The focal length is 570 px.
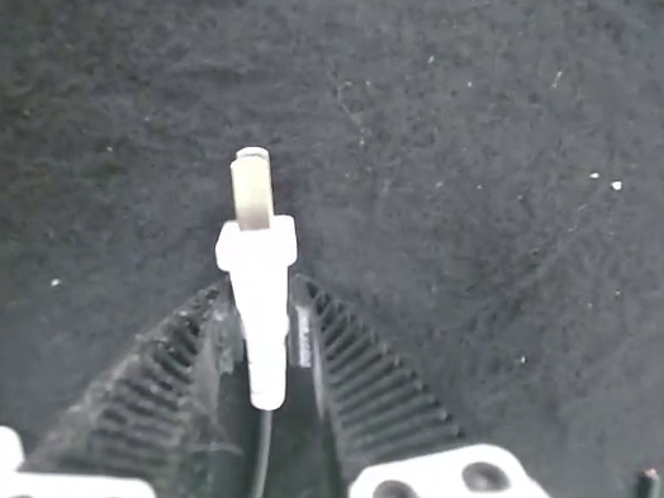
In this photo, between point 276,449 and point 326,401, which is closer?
point 326,401

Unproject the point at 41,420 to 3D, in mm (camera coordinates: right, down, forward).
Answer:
(-61, 36, 120)

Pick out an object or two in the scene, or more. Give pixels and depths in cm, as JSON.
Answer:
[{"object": "white plug", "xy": [255, 254], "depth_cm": 11.1}]

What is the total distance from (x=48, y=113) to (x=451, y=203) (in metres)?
0.085

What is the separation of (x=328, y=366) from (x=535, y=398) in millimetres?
70

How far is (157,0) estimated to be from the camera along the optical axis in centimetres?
10.5

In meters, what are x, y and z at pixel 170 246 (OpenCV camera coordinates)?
(-0.033, -0.001, 0.118)

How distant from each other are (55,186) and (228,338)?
4.5 cm

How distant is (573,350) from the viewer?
0.146 metres

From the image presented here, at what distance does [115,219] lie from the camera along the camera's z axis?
11.4 centimetres

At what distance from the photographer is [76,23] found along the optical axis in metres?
0.103

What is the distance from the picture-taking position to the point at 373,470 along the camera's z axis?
0.078 m

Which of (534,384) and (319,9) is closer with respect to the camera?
(319,9)

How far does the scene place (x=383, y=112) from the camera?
12.1 centimetres

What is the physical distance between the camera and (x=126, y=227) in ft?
0.376

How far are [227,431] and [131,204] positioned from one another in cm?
5.4

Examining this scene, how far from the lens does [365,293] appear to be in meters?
0.130

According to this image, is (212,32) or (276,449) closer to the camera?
(212,32)
